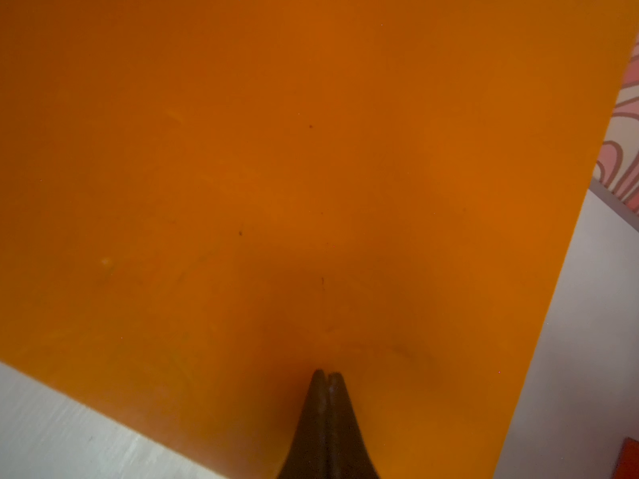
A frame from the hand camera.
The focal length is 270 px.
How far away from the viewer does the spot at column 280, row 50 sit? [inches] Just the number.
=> 4.3
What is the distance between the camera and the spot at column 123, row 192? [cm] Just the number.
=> 8.9
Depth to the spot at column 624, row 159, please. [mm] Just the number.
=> 285
